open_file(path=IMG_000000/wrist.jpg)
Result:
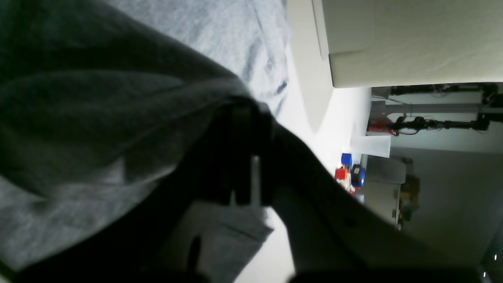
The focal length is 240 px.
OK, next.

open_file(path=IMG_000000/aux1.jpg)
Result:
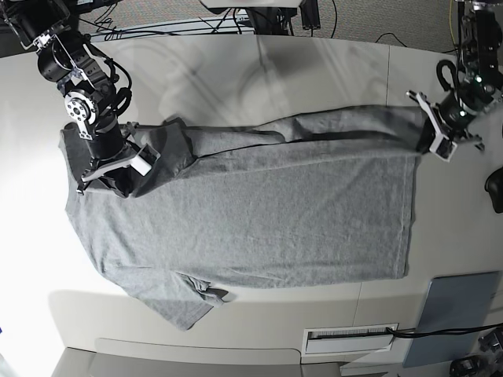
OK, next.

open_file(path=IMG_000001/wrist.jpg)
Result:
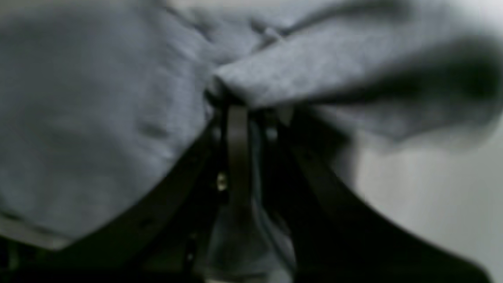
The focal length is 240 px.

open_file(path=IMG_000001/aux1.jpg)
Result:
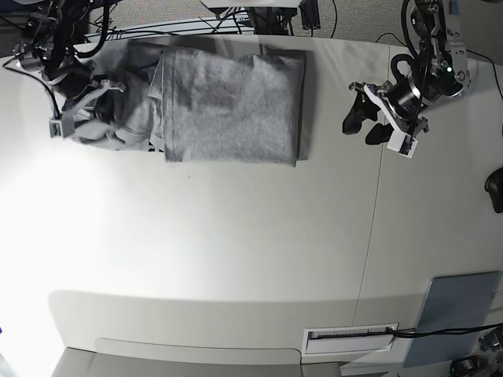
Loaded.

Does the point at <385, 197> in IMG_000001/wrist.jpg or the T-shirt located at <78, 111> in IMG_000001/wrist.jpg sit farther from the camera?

The T-shirt located at <78, 111> in IMG_000001/wrist.jpg

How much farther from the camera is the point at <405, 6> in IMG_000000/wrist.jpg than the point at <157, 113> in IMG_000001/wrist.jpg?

12.2 inches

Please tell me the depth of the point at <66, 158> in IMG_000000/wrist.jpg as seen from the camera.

Approximately 4.5 inches

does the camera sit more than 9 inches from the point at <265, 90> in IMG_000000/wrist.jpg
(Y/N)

Y

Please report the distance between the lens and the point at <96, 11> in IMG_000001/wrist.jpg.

Approximately 7.8 inches

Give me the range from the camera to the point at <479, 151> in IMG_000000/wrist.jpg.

Approximately 139.5 inches

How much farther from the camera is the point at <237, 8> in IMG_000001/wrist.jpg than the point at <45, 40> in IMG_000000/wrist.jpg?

2.7 inches

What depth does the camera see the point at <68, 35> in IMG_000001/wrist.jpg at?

Approximately 7.9 inches

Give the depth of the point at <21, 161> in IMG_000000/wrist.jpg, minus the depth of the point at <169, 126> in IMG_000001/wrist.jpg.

-3.1 inches

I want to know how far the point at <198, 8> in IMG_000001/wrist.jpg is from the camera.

Approximately 7.2 inches

